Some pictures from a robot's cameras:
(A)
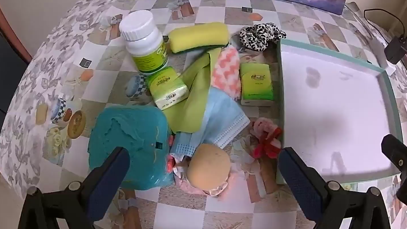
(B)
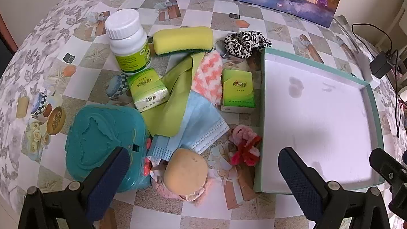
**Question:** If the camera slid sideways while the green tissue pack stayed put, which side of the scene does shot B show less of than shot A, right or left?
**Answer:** left

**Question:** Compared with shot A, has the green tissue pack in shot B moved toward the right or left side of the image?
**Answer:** left

